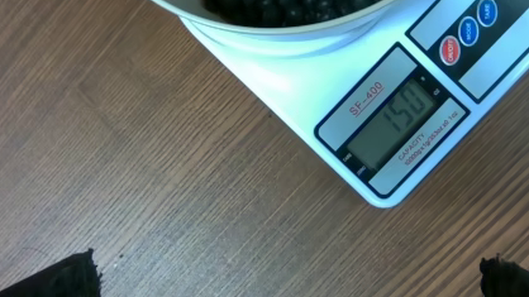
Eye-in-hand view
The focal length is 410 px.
Measuring x from the photo's centre, increasing to the left, is the display's horizontal error positive or negative?
Negative.
If a crop mistakenly cut the display out of the photo, which half was removed, right or left?
Right.
